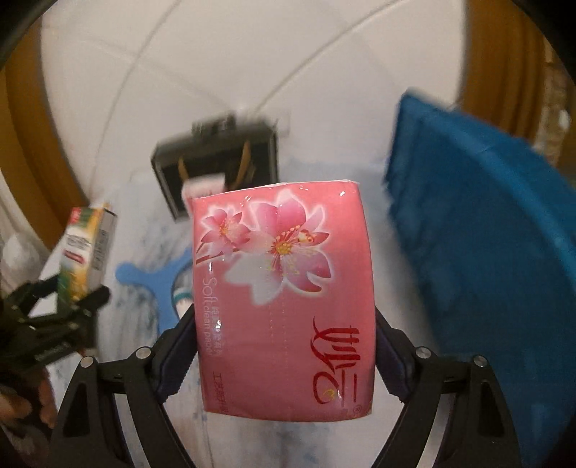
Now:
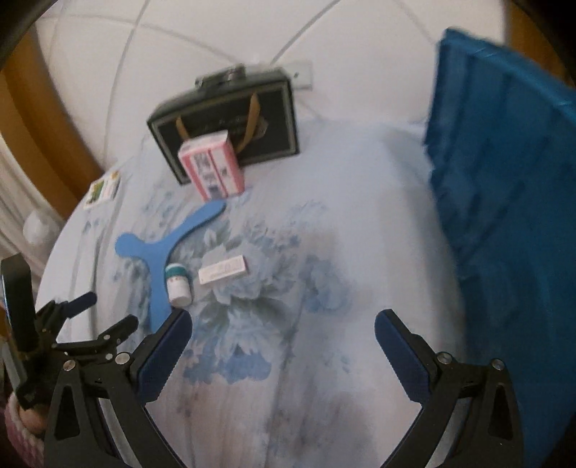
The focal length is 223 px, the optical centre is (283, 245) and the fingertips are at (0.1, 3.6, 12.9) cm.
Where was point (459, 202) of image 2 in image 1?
[412, 226]
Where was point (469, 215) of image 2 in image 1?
[419, 236]
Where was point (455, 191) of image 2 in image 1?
[410, 218]
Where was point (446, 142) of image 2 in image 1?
[401, 182]
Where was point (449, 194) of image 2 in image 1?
[405, 221]
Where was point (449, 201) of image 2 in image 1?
[405, 226]
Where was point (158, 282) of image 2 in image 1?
[166, 304]
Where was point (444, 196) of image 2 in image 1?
[401, 223]
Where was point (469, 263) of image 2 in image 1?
[421, 270]
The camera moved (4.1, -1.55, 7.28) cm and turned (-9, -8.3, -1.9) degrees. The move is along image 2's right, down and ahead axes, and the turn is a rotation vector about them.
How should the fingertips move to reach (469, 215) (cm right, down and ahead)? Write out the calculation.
In image 1: (419, 236)
Lens distortion: too large to triangulate
Depth by eye ~ 16.9 cm
Right of the camera ~ 19.3 cm
Down from the camera ~ -3.1 cm
From the fingertips = (right, down, depth) - fingertips = (19.3, -3.1, 16.9) - (0.1, 3.6, 12.9) = (19.2, -6.7, 4.0) cm
Between the fingers? no
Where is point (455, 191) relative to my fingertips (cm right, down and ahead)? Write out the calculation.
In image 1: (410, 218)
Lens distortion: too large to triangulate
Depth by eye ~ 19.5 cm
Right of the camera ~ 19.9 cm
Down from the camera ~ -6.2 cm
From the fingertips = (right, down, depth) - fingertips = (19.9, -6.2, 19.5) - (0.1, 3.6, 12.9) = (19.8, -9.8, 6.6) cm
Between the fingers? no
